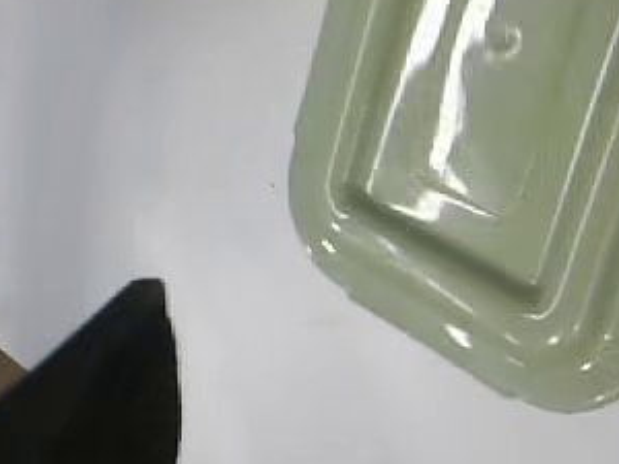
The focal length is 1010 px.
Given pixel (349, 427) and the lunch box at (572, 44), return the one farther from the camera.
pixel (349, 427)
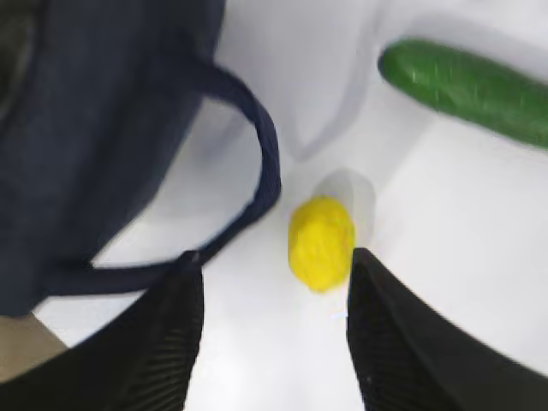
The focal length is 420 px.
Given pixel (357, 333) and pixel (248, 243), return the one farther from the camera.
pixel (248, 243)
